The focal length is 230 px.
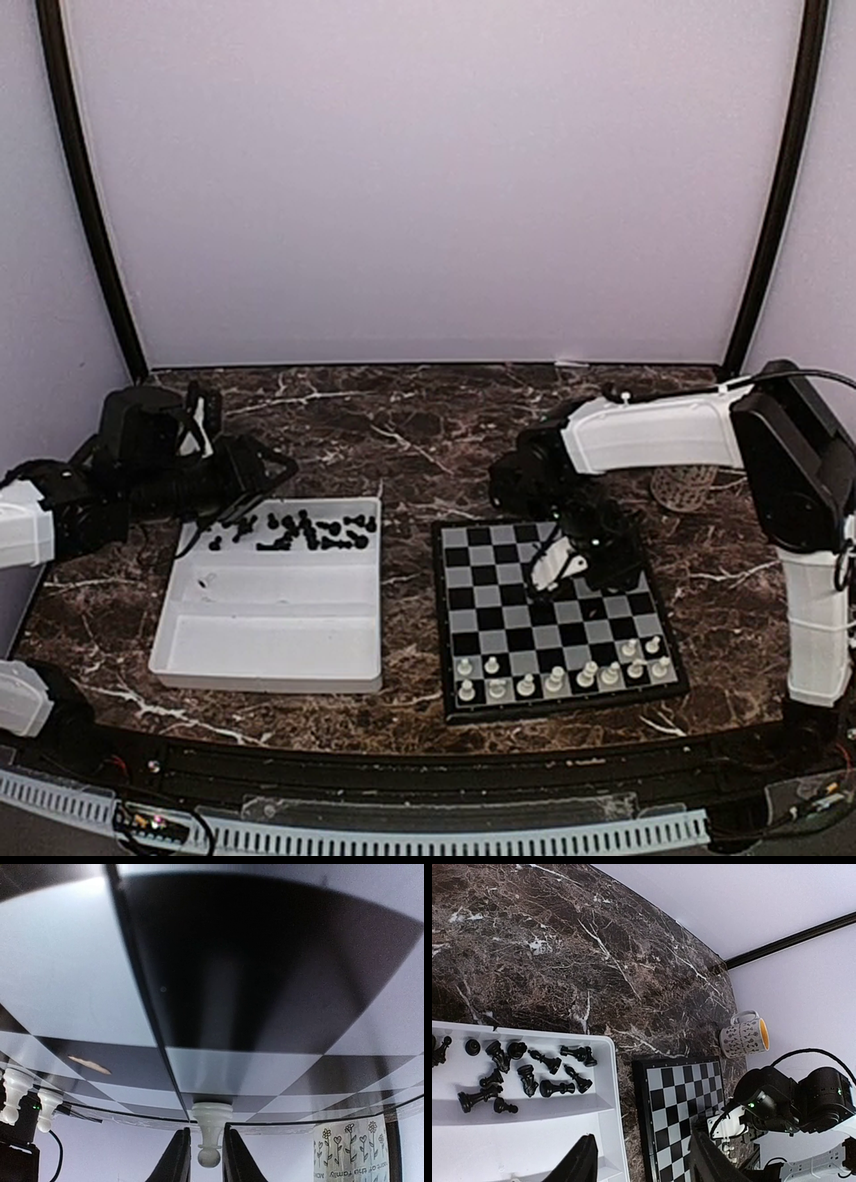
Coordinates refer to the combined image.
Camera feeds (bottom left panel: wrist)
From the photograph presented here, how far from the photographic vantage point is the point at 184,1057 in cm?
4.6

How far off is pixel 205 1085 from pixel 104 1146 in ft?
1.520

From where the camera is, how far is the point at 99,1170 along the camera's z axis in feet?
1.195

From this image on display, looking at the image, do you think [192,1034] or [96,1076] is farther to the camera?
[96,1076]

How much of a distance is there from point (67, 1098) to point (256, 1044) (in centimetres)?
13.4

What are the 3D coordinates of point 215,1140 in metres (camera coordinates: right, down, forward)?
(0.004, 0.048, 0.086)

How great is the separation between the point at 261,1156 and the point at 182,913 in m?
0.471

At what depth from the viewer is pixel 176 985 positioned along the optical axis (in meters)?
0.027

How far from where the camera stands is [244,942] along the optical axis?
20 mm

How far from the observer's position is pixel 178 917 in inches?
0.70

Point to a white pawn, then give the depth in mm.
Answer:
(211, 1124), 78 mm

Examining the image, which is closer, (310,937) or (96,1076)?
(310,937)

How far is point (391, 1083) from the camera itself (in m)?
0.060

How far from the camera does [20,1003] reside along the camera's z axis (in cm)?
3.2

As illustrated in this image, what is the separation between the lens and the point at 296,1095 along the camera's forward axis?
68 mm

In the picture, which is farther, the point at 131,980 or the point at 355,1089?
the point at 355,1089

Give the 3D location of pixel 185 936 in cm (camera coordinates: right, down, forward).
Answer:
(-0.2, -0.8, 2.0)

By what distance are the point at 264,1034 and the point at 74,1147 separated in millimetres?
530
